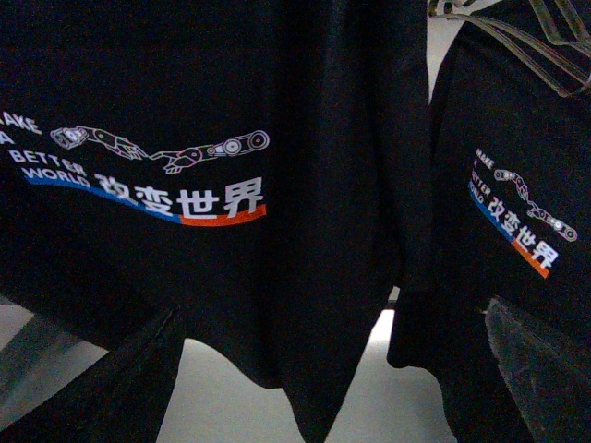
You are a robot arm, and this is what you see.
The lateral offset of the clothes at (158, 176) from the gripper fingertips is 11.9 centimetres to the left.
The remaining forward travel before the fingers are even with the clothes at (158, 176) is 19.8 centimetres.
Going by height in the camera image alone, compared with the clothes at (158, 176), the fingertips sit lower.
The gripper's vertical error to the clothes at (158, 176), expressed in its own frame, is 4.3 centimetres down.
